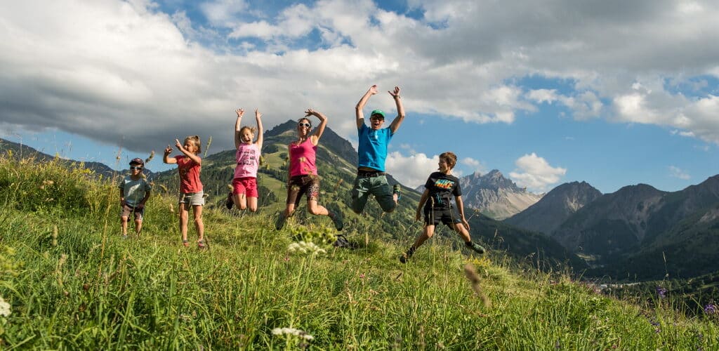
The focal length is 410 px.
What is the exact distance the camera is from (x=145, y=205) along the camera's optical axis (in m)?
10.3

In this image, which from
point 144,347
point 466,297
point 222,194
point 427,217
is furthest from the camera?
point 222,194

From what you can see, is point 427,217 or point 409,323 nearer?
point 409,323

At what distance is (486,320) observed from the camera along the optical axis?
334 cm

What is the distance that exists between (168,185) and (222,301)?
10069 millimetres

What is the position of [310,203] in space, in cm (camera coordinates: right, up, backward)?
(-101, -58, -842)

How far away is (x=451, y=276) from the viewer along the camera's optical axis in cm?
664

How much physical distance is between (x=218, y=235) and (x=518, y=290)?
21.9ft

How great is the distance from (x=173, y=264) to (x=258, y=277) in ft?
2.17

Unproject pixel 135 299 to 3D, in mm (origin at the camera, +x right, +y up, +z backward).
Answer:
(-1435, -795, -2602)

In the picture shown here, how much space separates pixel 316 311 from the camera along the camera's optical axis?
300 cm

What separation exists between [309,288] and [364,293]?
500 mm

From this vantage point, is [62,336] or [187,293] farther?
[187,293]

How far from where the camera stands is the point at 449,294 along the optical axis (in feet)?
13.3

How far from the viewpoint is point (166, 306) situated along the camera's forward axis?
8.38 feet

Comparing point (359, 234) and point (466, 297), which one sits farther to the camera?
point (359, 234)

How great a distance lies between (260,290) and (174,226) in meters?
7.10

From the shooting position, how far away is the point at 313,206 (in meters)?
8.59

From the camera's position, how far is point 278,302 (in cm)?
284

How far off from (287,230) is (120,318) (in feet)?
26.1

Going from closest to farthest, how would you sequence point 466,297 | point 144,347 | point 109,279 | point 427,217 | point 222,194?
point 144,347
point 109,279
point 466,297
point 427,217
point 222,194

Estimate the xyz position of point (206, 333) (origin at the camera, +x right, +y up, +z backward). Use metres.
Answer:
(-0.93, -0.96, -2.46)

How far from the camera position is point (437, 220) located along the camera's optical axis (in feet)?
29.4
